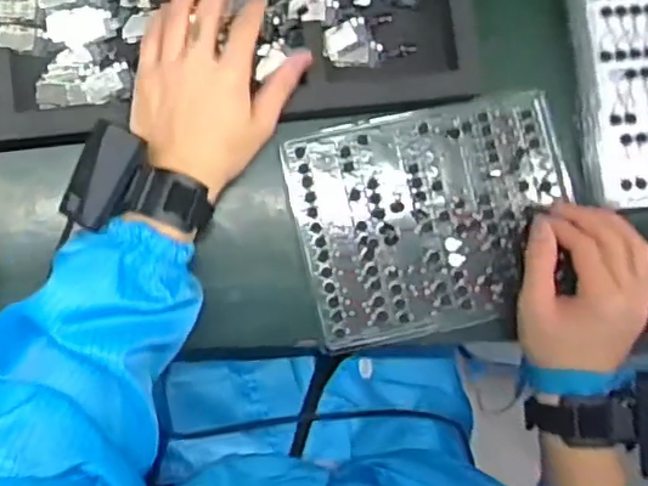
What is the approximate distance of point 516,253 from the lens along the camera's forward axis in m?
0.56

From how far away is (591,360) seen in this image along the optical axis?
0.52 m

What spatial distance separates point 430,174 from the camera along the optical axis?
556 mm

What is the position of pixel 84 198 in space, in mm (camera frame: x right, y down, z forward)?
(-156, -29, 431)

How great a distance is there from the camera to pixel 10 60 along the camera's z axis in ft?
1.60

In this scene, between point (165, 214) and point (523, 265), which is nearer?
point (165, 214)

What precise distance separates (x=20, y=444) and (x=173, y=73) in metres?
0.25

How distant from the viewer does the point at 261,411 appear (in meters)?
0.59

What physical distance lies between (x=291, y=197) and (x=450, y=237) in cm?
13.1

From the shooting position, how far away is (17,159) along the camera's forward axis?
1.658 ft

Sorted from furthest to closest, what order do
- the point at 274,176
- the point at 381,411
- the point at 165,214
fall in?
the point at 381,411
the point at 274,176
the point at 165,214

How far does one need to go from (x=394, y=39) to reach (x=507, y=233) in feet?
0.59

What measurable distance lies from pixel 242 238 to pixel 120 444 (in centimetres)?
17.9

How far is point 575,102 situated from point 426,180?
0.14 metres

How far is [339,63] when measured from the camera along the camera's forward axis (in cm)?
53.5

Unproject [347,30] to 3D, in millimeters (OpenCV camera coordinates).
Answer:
(18, -168, 529)

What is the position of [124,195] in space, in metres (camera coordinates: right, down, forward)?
(-0.133, -0.032, 0.442)

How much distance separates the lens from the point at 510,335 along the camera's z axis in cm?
56.0

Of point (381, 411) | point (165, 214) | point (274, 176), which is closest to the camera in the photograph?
point (165, 214)

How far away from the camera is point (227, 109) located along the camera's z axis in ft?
1.54

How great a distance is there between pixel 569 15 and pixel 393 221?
0.22m

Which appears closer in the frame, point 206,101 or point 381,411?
point 206,101

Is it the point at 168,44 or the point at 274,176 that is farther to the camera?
the point at 274,176
